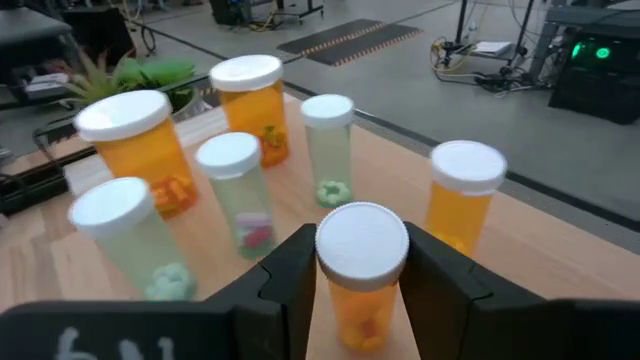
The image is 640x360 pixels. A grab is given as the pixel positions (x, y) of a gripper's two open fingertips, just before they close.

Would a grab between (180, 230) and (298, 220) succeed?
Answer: No

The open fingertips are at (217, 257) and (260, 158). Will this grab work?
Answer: Yes

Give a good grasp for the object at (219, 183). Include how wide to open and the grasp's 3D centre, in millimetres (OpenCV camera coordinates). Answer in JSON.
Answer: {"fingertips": [[190, 215], [290, 184]], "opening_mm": 50, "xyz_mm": [-40, 9, 159]}

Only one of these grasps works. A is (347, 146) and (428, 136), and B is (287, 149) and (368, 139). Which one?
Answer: B

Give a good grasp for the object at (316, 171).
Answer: [[289, 157], [372, 150]]

